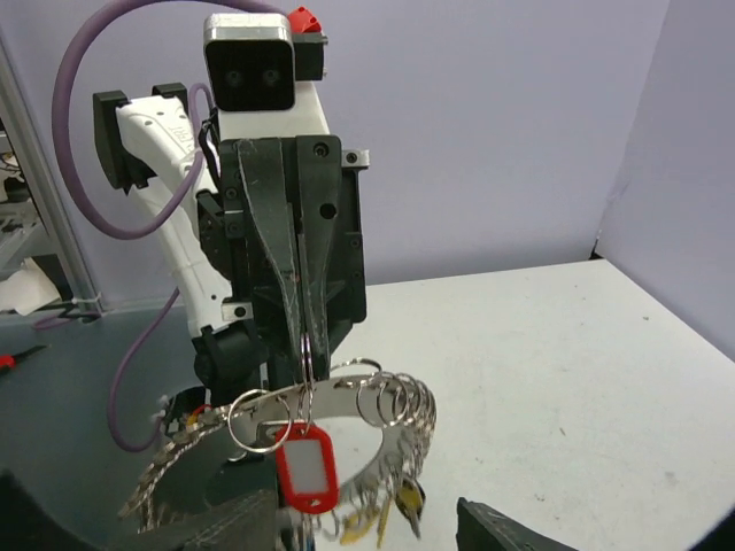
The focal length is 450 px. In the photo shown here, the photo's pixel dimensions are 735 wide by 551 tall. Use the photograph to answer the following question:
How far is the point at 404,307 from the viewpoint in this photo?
0.815 m

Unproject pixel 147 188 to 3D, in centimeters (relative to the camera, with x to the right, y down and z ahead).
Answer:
(-24.2, -9.4, 49.9)

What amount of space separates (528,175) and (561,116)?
113 mm

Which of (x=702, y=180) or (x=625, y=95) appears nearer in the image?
(x=702, y=180)

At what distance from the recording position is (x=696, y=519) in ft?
1.598

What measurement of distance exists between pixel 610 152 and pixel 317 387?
0.886 metres

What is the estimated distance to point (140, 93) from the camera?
2.092ft

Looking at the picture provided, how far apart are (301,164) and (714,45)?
800mm

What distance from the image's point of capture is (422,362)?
2.284 feet

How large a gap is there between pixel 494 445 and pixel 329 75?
22.40 inches

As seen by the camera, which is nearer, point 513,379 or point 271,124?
point 271,124

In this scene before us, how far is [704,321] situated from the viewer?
759 millimetres

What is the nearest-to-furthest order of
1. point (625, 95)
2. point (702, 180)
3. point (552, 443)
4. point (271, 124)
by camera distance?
1. point (271, 124)
2. point (552, 443)
3. point (702, 180)
4. point (625, 95)

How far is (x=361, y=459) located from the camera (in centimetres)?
55.8

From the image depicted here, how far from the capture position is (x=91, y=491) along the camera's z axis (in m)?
0.520

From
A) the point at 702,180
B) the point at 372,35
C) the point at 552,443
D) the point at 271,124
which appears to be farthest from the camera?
the point at 702,180

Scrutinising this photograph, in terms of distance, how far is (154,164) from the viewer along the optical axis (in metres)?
0.440

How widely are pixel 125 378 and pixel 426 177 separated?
1.913ft

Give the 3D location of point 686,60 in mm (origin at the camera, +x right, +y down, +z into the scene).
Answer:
(525, -349, 731)

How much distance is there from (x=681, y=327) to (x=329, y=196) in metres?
0.785

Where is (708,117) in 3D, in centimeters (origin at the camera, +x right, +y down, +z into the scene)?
(54.5, -24.8, 71.0)

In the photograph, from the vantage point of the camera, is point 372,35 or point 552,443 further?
point 372,35

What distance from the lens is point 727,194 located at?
0.701 meters
